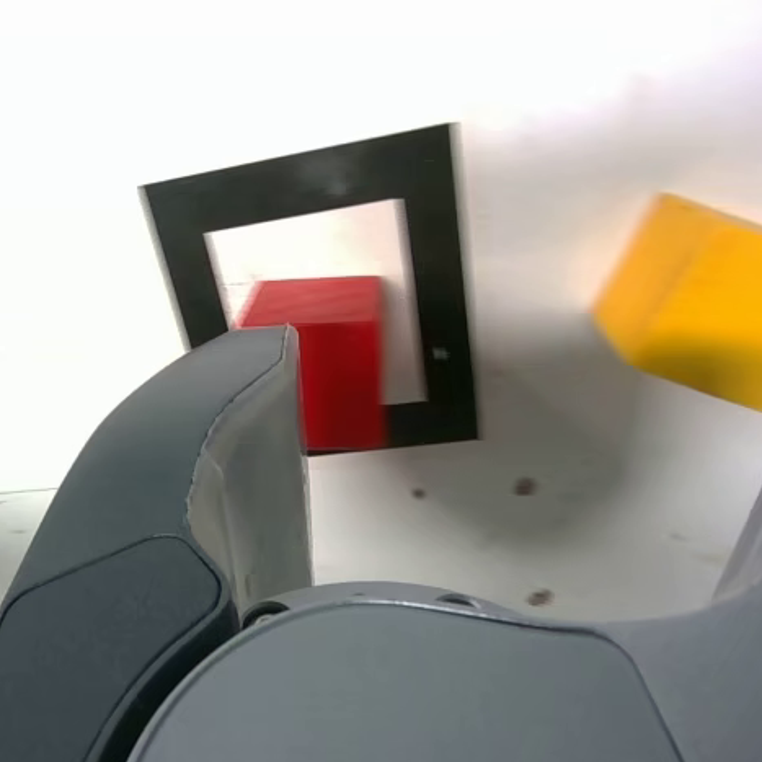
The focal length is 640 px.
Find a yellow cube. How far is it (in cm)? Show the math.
Pixel: (705, 305)
Edge pixels: (685, 383), (743, 220)
Size in the image = √((743 - 685)² + (383 - 220)²) = 173 px
Real size ≈ 4.1 cm
Depth = focal length · real size / size in the image = 640 · 4.1 / 173 = 15.2 cm
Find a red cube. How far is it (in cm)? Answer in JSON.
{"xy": [332, 310], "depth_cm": 18.0}
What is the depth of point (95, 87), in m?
0.190
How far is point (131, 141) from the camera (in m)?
0.196
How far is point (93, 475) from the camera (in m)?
0.086
